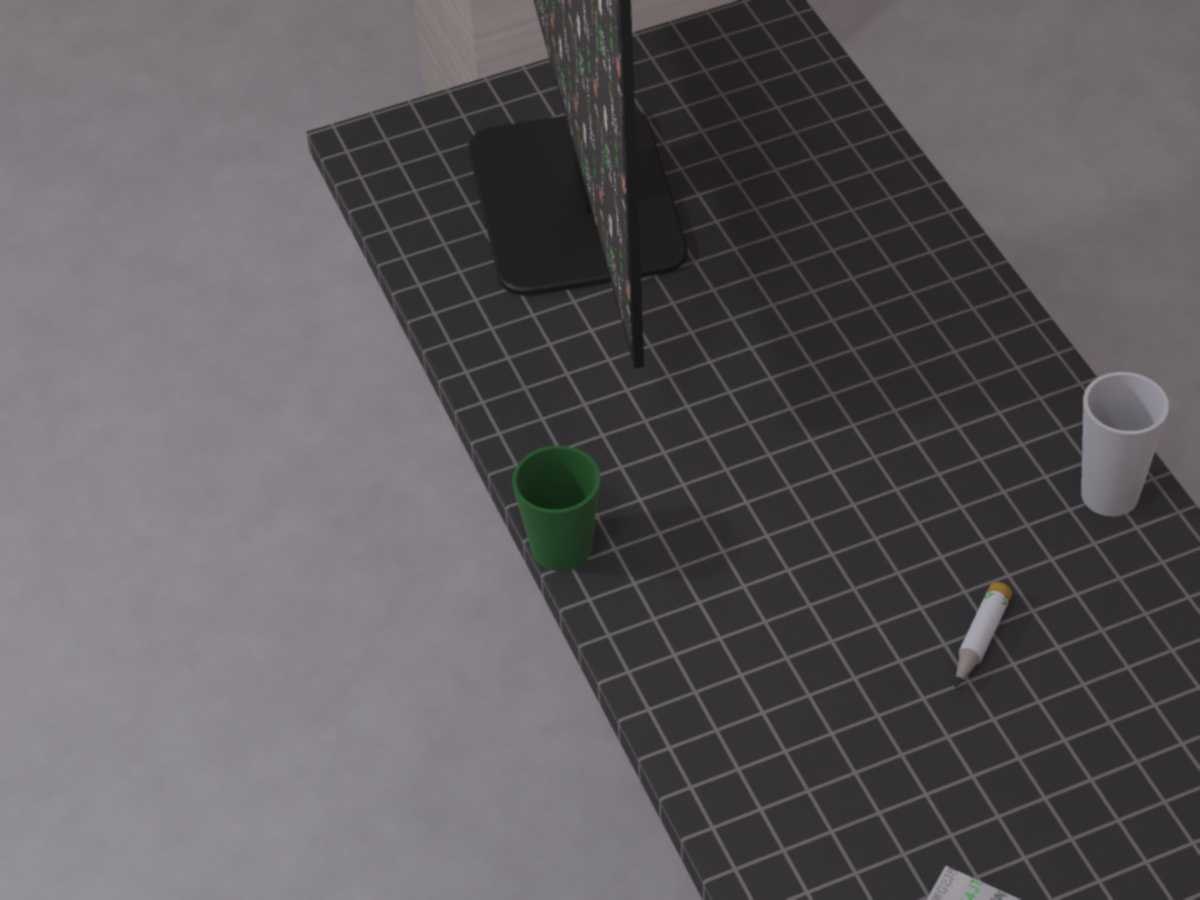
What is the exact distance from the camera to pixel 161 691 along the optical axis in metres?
2.760

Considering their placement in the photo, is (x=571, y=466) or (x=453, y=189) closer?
(x=571, y=466)

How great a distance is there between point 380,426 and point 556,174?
0.769m

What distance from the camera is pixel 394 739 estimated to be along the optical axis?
2.706 metres

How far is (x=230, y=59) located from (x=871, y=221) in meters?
1.456

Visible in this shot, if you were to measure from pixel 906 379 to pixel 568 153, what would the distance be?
40.5 cm

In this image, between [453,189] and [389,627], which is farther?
[389,627]

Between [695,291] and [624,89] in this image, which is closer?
[624,89]

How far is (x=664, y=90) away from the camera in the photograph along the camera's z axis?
2.390 m

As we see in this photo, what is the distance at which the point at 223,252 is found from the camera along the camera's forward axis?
3.213m

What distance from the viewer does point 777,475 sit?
206.8 centimetres

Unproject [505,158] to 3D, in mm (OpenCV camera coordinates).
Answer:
(-87, -268, 2320)

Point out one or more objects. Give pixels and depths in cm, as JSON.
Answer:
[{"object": "monitor", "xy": [551, 183], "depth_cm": 229.6}]

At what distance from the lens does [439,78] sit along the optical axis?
328.7cm

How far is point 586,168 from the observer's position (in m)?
2.118

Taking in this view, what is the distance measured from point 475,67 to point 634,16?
21.0cm

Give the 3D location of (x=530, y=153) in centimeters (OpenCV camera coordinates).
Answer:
(-6.4, -27.3, 232.3)

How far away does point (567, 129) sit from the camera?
2.343m
